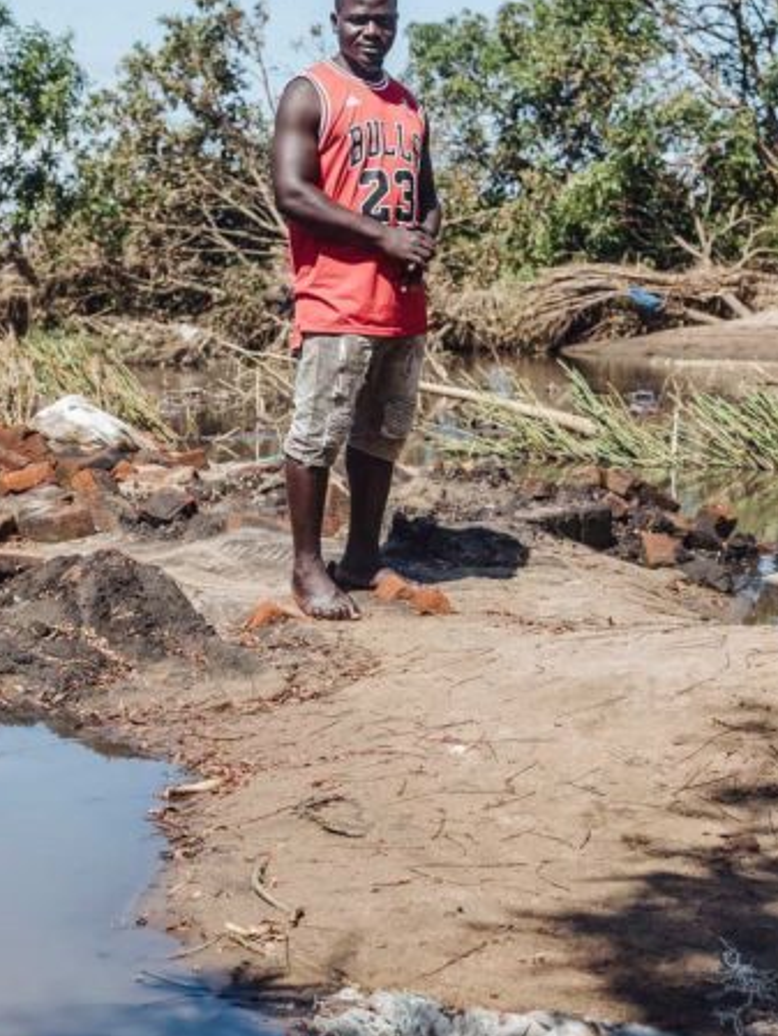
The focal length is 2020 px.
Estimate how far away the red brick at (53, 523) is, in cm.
867.2
